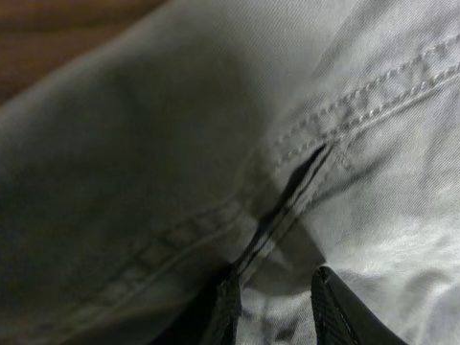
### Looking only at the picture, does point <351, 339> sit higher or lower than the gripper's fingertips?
Lower.

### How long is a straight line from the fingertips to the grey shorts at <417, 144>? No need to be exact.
Roughly 3 in.

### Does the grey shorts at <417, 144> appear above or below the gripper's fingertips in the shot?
Above.

